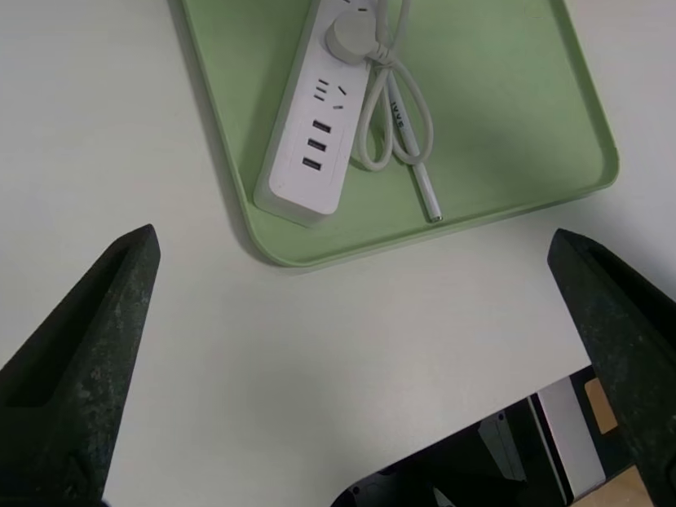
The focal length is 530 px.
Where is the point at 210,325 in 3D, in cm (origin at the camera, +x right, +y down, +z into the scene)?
(-7.7, 4.4, 31.6)

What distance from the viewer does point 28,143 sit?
11.49 inches

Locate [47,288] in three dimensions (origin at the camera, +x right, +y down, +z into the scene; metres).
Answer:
(-0.160, 0.019, 0.281)

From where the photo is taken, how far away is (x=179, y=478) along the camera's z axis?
0.289 meters

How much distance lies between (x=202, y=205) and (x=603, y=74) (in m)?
0.446

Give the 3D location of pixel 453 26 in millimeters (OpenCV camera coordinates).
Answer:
(100, -197, 461)

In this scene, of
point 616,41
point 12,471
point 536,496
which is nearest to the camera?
point 12,471

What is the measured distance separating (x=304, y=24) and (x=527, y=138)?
22.3cm

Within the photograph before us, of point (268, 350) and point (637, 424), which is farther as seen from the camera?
point (268, 350)

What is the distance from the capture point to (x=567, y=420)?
1.828 ft

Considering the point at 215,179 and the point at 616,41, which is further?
the point at 616,41

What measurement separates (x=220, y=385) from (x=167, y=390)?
31mm

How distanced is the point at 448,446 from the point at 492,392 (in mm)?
90

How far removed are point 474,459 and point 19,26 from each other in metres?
0.473

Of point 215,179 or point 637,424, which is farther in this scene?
point 215,179

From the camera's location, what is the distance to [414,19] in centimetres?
44.3

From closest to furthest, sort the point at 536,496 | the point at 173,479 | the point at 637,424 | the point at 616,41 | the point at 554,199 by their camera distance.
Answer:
the point at 637,424 → the point at 173,479 → the point at 536,496 → the point at 554,199 → the point at 616,41

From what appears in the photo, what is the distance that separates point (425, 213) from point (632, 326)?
1.023 ft

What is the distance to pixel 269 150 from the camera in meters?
0.342

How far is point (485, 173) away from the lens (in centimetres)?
44.0

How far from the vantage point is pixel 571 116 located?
507 millimetres

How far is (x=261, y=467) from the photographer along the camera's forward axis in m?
0.311

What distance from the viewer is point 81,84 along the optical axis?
31.3cm
